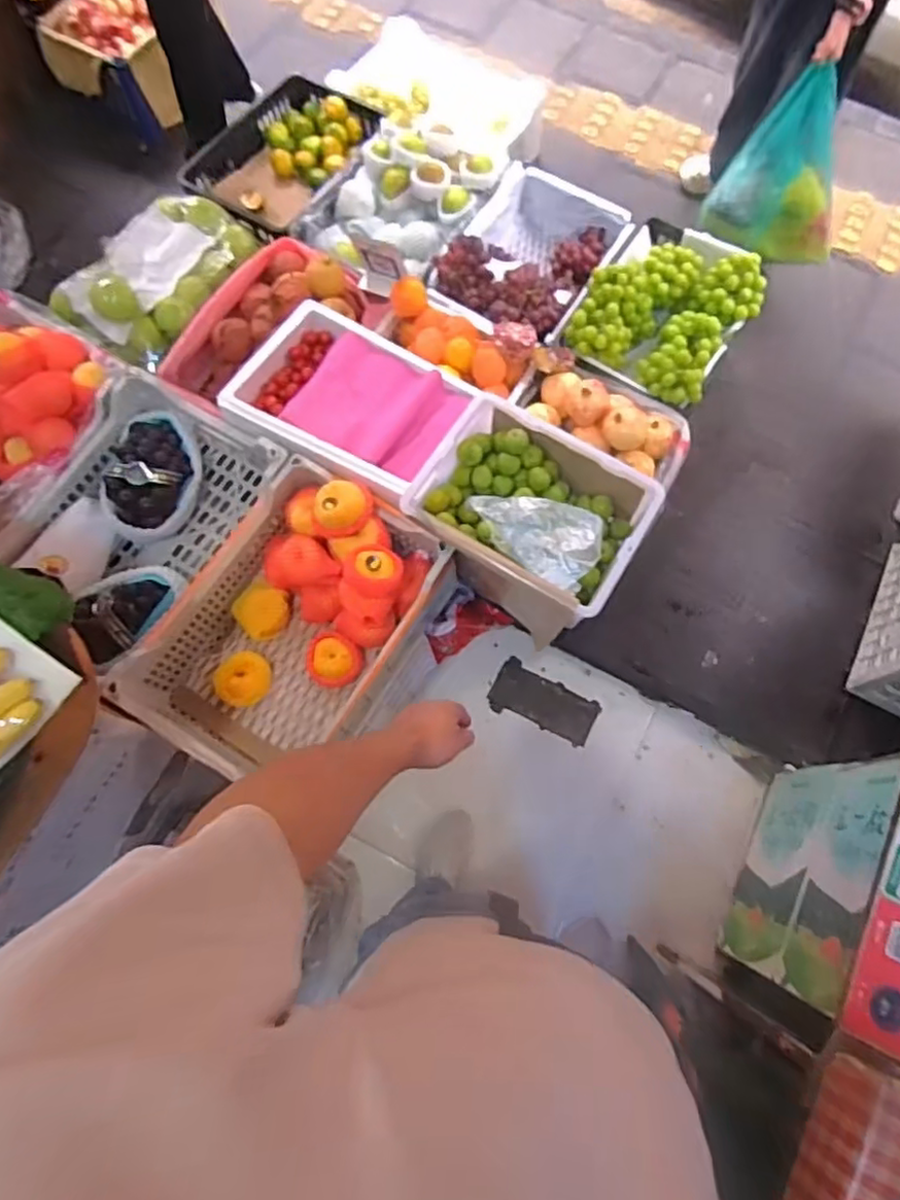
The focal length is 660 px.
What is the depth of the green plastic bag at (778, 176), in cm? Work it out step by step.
Edges: (812, 63), (801, 264)
True size ≈ 48.4 cm
Size in the image = √((812 − 801)² + (264 − 63)²) = 201 px
Depth = focal length × true size / size in the image = 660 × 48.4 / 201 = 158.9 cm
